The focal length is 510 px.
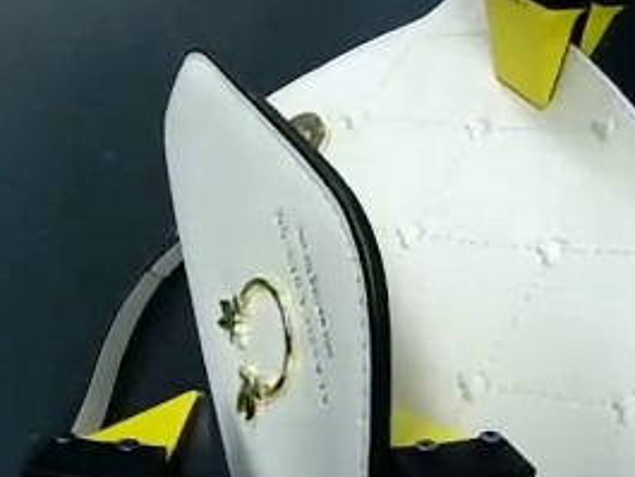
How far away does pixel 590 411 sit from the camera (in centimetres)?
10.8

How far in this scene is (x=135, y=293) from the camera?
0.22m

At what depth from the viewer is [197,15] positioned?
278 mm

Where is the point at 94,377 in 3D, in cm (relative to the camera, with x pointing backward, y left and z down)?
(-20.8, 10.0, 6.4)

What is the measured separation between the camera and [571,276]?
0.399 feet

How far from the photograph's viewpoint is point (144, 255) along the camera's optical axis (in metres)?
0.23

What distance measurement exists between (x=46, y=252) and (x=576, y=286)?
0.846 ft

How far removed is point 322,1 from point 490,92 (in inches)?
4.97

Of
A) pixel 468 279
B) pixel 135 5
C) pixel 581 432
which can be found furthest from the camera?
pixel 135 5

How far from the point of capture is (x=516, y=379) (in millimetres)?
120

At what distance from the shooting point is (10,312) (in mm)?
254

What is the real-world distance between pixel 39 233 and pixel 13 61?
218 millimetres

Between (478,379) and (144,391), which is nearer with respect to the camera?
(478,379)

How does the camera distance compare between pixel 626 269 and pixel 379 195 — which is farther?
pixel 379 195

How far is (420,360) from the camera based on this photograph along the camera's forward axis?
13.5 cm

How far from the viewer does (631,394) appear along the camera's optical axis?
0.10 m

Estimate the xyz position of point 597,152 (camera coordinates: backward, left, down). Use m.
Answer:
(-0.128, -0.081, -0.024)

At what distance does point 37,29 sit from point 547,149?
429 mm

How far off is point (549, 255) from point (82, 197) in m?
0.23

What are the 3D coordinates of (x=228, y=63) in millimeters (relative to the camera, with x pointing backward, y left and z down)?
(-250, 45, -91)

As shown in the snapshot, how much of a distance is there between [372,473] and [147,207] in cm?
18.8

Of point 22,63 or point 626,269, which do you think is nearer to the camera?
point 626,269

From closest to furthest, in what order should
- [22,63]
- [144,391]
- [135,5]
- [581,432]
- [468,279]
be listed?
[581,432] → [468,279] → [144,391] → [135,5] → [22,63]
